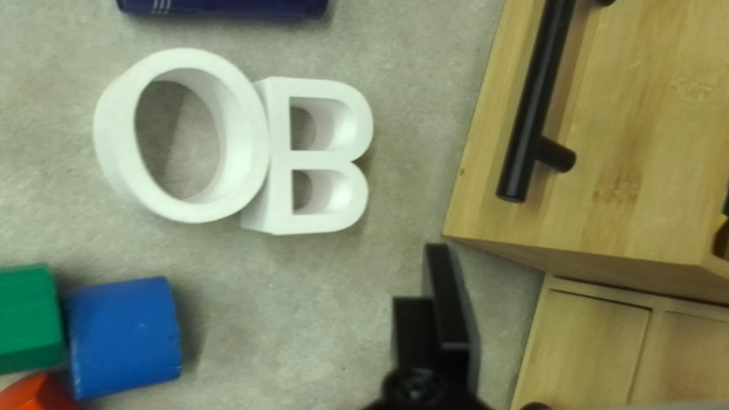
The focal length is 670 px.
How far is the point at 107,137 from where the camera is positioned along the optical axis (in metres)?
0.25

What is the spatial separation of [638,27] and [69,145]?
0.777ft

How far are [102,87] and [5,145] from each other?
4.4 centimetres

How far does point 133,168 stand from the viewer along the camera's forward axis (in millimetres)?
244

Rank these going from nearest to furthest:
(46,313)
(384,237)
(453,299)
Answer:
(453,299)
(46,313)
(384,237)

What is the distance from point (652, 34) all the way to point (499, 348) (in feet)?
0.63

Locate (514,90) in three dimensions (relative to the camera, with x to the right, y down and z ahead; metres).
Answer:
(0.074, -0.056, 0.337)

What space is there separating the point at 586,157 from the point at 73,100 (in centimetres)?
21.2

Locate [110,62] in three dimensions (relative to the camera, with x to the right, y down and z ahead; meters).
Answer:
(-0.104, -0.058, 0.278)

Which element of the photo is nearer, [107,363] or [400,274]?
[107,363]

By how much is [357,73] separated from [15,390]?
20.6 cm

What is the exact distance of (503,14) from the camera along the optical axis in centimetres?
36.7

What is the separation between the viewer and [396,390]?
0.344 feet

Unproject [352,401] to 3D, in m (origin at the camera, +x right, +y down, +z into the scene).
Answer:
(-0.006, 0.102, 0.340)

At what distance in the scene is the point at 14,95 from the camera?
0.26 meters

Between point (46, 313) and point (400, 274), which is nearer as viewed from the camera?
point (46, 313)

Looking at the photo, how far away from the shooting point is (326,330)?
331 millimetres

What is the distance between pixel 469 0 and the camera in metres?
0.37

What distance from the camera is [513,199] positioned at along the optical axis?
0.27m

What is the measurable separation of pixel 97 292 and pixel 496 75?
22.3cm

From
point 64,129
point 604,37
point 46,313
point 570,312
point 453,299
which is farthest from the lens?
point 570,312

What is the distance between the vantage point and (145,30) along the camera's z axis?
0.28 metres

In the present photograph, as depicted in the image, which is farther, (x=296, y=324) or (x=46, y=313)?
(x=296, y=324)
